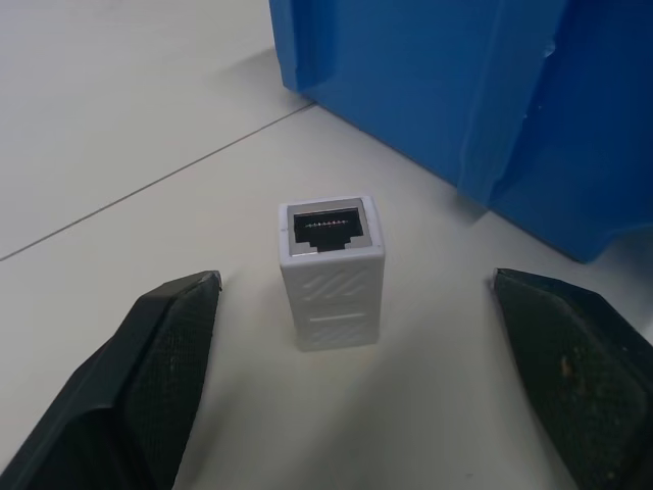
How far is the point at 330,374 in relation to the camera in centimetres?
9.6

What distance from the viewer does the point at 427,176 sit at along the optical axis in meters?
0.143

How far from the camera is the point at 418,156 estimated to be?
0.455 ft

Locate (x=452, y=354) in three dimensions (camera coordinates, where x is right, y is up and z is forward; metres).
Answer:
(0.031, -0.026, 0.098)

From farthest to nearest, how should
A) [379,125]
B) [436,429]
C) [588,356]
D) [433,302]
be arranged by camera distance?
[379,125], [433,302], [436,429], [588,356]

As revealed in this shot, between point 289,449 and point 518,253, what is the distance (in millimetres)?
82

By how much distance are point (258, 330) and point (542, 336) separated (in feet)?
0.215

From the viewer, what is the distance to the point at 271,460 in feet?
0.273

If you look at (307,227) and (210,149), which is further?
(210,149)

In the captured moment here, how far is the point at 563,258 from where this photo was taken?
115mm

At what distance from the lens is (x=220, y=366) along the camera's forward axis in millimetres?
98

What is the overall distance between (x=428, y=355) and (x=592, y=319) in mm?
40

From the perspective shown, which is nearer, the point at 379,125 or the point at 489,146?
the point at 489,146

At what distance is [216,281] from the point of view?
0.344ft

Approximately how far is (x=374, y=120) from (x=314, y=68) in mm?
37

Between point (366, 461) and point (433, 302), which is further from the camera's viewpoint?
point (433, 302)

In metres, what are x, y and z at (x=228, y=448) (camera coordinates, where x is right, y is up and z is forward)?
(-0.021, -0.043, 0.085)

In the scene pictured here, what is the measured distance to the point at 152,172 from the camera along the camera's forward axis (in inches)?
6.14

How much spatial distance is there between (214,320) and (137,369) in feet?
0.151

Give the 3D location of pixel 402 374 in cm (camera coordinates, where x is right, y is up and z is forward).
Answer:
(1.8, -3.0, 9.5)

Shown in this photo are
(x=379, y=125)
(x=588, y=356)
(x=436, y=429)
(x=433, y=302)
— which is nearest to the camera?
(x=588, y=356)

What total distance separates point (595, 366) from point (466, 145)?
0.208ft

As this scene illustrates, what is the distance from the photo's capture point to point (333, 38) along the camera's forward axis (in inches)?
5.61
